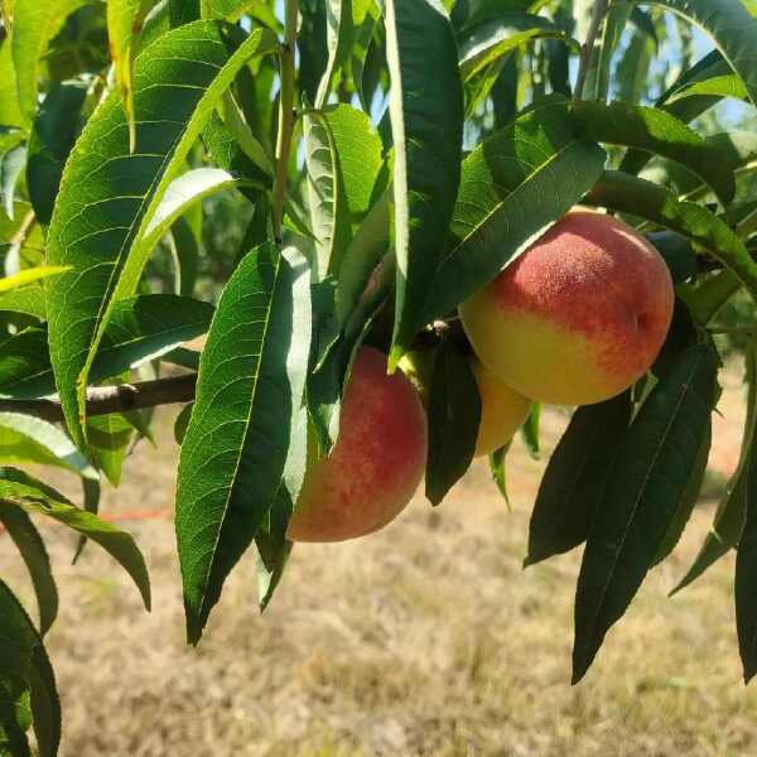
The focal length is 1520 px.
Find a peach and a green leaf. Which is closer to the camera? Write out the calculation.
Peach: pixel (573, 312), depth: about 49.2 cm
Green leaf: pixel (130, 188), depth: about 43.0 cm
Comparison: 43.0 < 49.2
Answer: green leaf
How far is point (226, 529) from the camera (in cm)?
42.1
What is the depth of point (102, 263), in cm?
42.8
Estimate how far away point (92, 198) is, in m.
0.428
